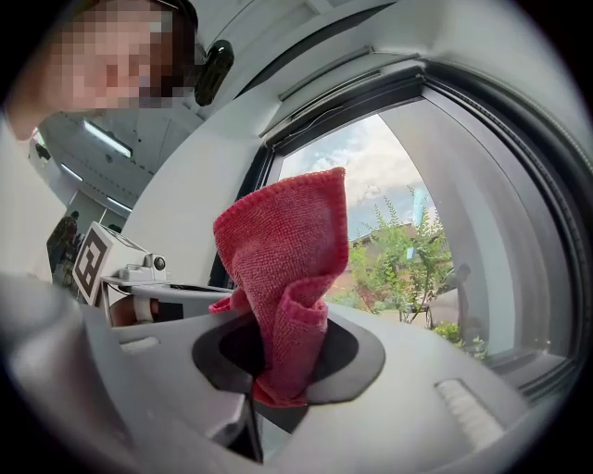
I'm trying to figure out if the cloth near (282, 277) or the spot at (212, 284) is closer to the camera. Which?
cloth near (282, 277)
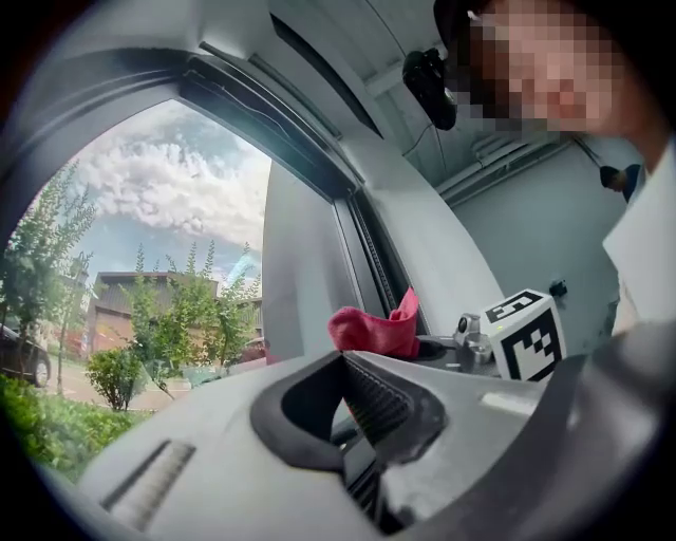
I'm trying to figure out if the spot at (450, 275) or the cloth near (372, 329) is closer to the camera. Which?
cloth near (372, 329)
